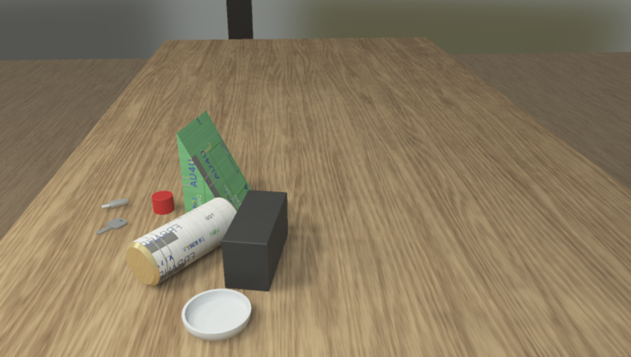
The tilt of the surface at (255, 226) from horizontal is 0°.
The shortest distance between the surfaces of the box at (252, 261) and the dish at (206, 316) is 1.8 centimeters.
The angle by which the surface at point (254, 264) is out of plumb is 0°.
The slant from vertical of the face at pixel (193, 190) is 0°.
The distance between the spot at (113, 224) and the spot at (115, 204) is 4.8 centimeters.
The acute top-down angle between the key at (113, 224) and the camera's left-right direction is 54°.
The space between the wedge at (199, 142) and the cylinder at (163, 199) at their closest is 3.0 centimeters.
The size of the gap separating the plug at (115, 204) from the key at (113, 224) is 3.1 centimeters.
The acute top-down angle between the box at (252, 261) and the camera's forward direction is 7°.
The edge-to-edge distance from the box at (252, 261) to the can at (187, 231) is 0.5 centimeters.
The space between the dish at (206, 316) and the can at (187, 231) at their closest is 4.8 centimeters.
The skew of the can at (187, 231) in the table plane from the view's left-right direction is 54°.
